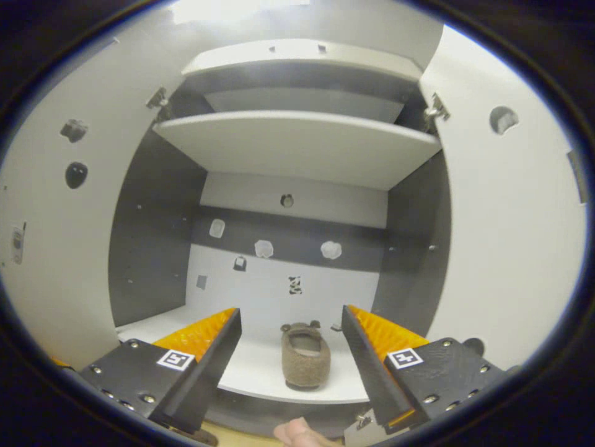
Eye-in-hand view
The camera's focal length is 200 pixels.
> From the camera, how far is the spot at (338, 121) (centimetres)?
24.3 cm
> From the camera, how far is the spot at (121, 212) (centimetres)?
23.6 cm
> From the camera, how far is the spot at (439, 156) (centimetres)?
23.3 cm
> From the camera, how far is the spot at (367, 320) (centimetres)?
11.6 cm
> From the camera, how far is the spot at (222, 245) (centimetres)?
47.1 cm
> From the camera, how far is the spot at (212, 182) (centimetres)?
49.3 cm
